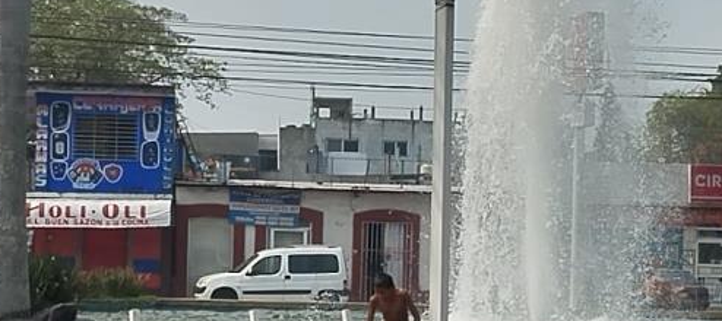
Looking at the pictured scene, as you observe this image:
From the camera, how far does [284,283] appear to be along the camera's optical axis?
1611 inches

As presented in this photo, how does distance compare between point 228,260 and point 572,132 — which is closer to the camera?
point 572,132

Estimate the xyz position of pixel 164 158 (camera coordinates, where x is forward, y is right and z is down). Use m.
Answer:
(47.07, -6.09, -0.07)

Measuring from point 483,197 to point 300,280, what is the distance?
18081 mm

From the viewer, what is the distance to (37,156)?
47897 millimetres

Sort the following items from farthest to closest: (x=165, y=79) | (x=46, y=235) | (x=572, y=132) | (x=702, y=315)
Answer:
(x=165, y=79) > (x=46, y=235) > (x=702, y=315) > (x=572, y=132)

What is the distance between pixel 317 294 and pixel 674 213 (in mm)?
15698

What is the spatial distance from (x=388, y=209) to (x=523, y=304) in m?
26.6

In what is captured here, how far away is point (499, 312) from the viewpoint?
22.7 metres

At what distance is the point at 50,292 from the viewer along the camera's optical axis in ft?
65.2

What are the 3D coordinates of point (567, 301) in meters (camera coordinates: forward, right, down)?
(22.66, 3.10, 2.11)

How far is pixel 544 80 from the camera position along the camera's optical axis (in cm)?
2327

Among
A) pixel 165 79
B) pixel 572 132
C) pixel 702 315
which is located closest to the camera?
pixel 572 132

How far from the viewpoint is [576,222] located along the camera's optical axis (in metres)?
22.9

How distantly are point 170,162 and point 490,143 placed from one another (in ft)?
82.1

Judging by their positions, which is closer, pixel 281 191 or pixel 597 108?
pixel 597 108

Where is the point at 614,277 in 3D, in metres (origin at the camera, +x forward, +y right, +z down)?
(22.82, 3.83, 1.78)

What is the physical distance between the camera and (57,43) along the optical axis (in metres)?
65.2

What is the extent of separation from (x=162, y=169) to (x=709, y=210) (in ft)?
59.6

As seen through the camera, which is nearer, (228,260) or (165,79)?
(228,260)

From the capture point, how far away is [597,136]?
945 inches

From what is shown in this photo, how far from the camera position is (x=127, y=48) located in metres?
67.4

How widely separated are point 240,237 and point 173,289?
273 cm
